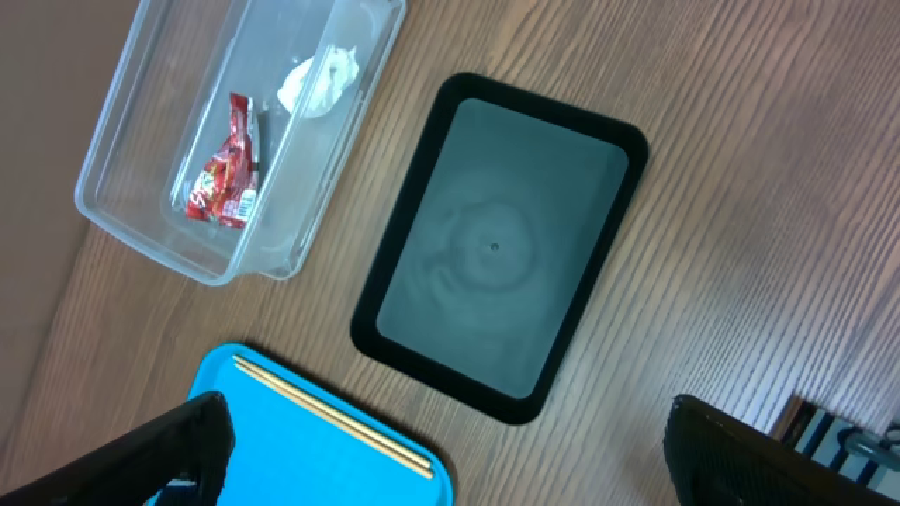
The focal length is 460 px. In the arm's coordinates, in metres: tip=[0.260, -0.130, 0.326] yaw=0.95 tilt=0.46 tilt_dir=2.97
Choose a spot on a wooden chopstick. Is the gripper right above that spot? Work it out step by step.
Wooden chopstick: at (360, 430)
Going straight down, the gripper lands at: (523, 284)
Error right in the picture: about -0.158 m
Error up in the picture: about -0.151 m
Picture right, in the arm's axes = (cos(yaw), sin(yaw)) = (cos(0.95), sin(0.95)) = (0.582, 0.813)
Picture up, in the arm's axes = (-sin(yaw), cos(yaw)) = (-0.813, 0.582)
Move = error right * picture right + error up * picture up = -0.158 * (0.582, 0.813) + (-0.151) * (-0.813, 0.582) = (0.031, -0.216) m
Target = tip + move = (0.260, -0.130) + (0.031, -0.216) = (0.291, -0.346) m
Length of the move = sqrt(0.031^2 + (-0.216)^2) = 0.218 m
Lined up (within 0.02 m)? 0.218 >= 0.02, so no
